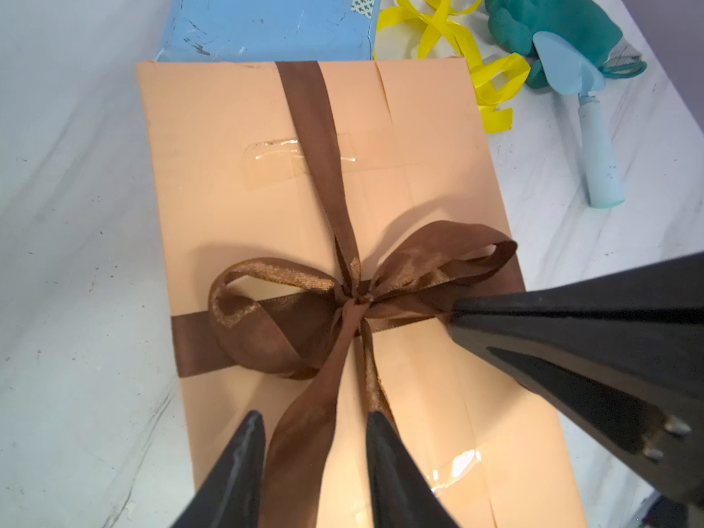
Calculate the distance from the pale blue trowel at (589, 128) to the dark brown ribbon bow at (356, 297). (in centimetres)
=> Approx. 35.5 cm
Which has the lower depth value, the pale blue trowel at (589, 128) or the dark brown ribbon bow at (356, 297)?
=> The dark brown ribbon bow
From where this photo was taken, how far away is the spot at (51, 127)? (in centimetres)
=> Approx. 21.0 cm
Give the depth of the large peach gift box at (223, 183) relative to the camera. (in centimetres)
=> Approx. 11.4 cm
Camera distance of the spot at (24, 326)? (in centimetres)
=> Approx. 19.1 cm
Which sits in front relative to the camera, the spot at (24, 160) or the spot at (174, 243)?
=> The spot at (174, 243)
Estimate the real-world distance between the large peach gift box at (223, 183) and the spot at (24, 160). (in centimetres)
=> Approx. 22.7 cm
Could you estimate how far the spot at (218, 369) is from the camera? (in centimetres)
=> Approx. 10.5 cm
